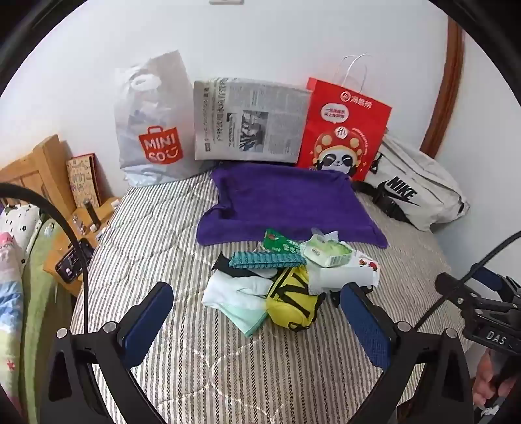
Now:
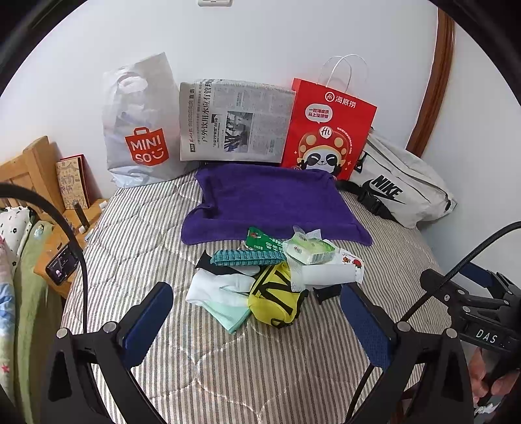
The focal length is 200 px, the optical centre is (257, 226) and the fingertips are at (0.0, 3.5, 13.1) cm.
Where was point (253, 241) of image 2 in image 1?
[270, 243]
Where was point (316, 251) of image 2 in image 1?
[334, 253]
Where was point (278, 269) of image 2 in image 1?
[296, 272]
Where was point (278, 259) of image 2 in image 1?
[296, 261]
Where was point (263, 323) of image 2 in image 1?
[280, 326]
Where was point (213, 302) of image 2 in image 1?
[229, 305]
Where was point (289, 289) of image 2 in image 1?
[307, 292]
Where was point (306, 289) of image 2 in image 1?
[323, 292]
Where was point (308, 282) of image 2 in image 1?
[325, 285]
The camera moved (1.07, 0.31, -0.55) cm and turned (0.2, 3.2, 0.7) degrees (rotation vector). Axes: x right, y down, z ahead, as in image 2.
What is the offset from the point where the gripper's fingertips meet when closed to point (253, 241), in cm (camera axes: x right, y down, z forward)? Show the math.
In image 1: (270, 243)
Lens distortion: small
Without the rotation = (270, 243) rotated by (-0.2, -3.2, -0.7) degrees = (259, 244)
Shift in x = 259 − 253 = 6 px, too small to triangulate
Depth by eye ≈ 33.2 cm
Right of the camera = (x − centre x) × depth ÷ focal length = (253 − 257) × 33.2 ÷ 200 = -0.7 cm
Down from the camera = (y − centre y) × depth ÷ focal length = (241 − 226) × 33.2 ÷ 200 = 2.5 cm
Offset = (right, down, depth) − fingertips = (-0.7, 2.5, 33.2) − (0.0, 3.5, 13.1) = (-0.7, -1.0, 20.1) cm
Between the fingers? no
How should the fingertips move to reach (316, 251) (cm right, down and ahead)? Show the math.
In image 1: (334, 253)
Lens distortion: small
Without the rotation = (334, 253) rotated by (-0.2, -3.2, -0.7) degrees = (322, 252)
Shift in x = 322 − 316 = 6 px, too small to triangulate
Depth by eye ≈ 30.7 cm
Right of the camera ≈ 9.5 cm
Down from the camera ≈ 3.9 cm
Offset = (right, down, depth) − fingertips = (9.5, 3.9, 30.7) − (0.0, 3.5, 13.1) = (9.5, 0.4, 17.6) cm
Between the fingers? no
